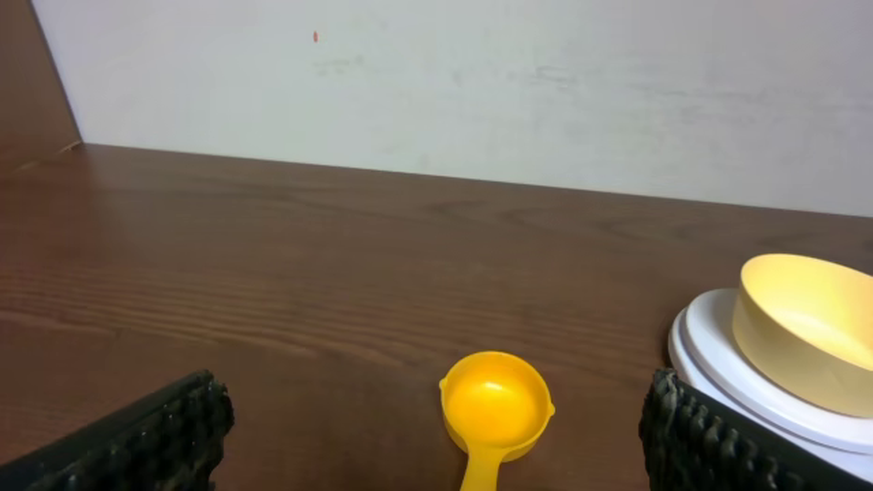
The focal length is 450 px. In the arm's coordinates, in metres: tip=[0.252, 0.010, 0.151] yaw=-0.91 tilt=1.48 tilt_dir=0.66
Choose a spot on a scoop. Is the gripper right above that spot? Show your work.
Scoop: pixel (494, 407)
Going straight down, the gripper lands: below the image
Offset right in the image ≈ 0.047 m
Offset up in the image ≈ 0.128 m
Image right, in the arm's axes = (cos(yaw), sin(yaw)) = (cos(-0.91), sin(-0.91)) = (0.614, -0.790)
Image up, in the arm's axes = (-sin(yaw), cos(yaw)) = (0.790, 0.614)
Move = offset right × image right + offset up × image up = 0.047 × (0.614, -0.790) + 0.128 × (0.790, 0.614) = (0.130, 0.041) m
New position = tip + move = (0.252, 0.010) + (0.130, 0.041) = (0.382, 0.051) m
Distance to move = √(0.130² + 0.041²) = 0.136 m
Lined up (within 0.02 m)? 0.136 ≥ 0.02, so no
